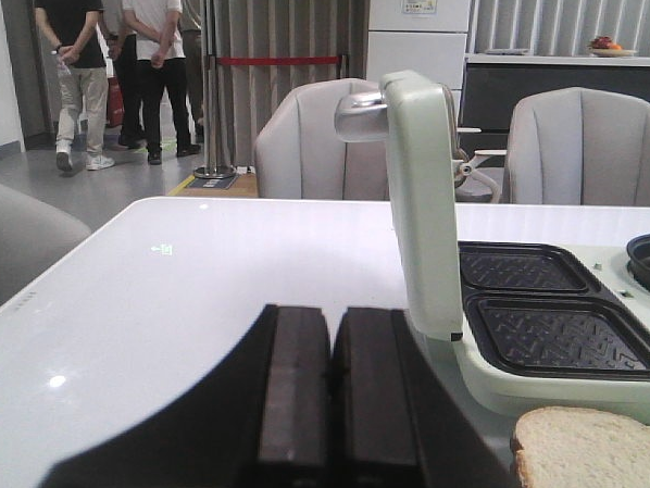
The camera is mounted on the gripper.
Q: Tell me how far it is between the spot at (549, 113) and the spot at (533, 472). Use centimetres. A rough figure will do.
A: Around 124 centimetres.
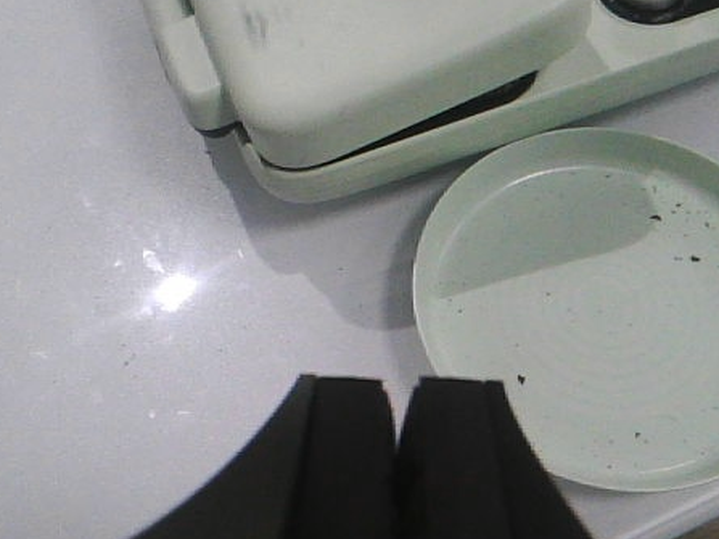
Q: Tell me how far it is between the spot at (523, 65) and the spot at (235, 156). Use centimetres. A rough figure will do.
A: Around 17 centimetres.
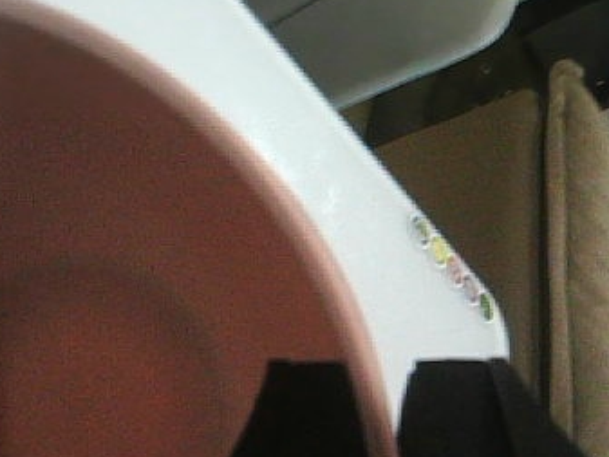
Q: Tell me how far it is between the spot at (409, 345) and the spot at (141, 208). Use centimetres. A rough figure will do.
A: Around 56 centimetres.
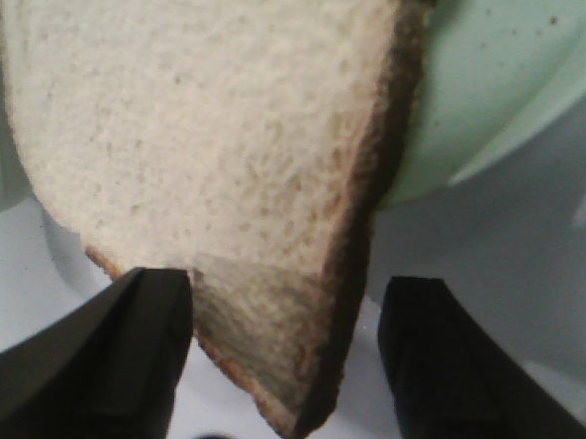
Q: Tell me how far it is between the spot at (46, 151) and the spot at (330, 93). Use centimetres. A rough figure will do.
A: Around 11 centimetres.
